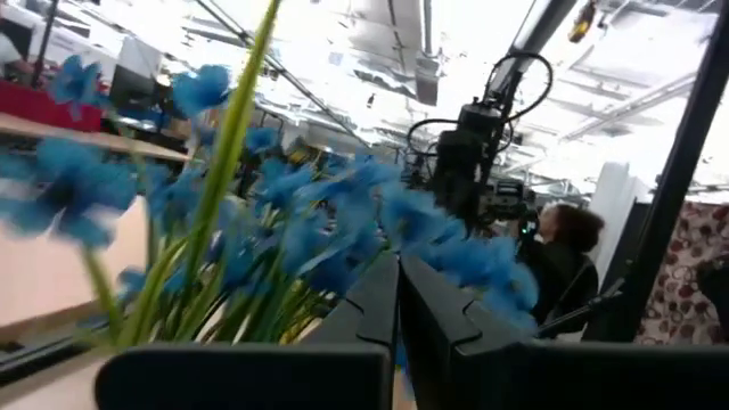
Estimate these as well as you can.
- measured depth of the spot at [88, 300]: 55.3 centimetres
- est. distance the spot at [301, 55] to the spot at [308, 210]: 528.4 centimetres
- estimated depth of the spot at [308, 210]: 16.8 centimetres
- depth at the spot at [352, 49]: 479.0 centimetres
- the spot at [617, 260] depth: 360.0 centimetres
